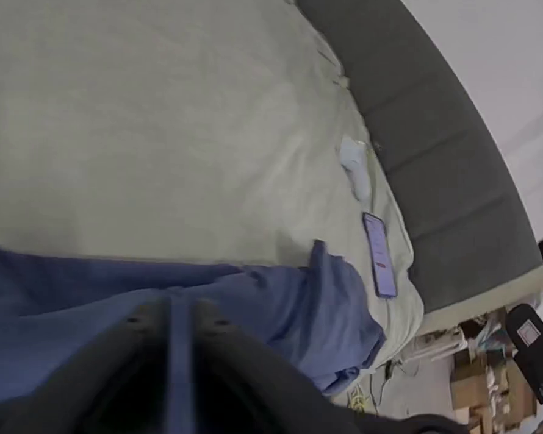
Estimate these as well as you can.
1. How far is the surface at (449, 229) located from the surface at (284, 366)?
0.719 m.
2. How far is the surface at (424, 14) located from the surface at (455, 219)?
1.357 m.
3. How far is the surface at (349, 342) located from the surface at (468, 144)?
0.550 m.
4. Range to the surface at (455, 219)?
0.689 m.
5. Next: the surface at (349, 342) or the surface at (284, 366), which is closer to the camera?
The surface at (284, 366).
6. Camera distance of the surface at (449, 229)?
0.694 m.
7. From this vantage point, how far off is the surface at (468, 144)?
0.688 m.
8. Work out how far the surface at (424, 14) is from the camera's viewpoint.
1.495 m.
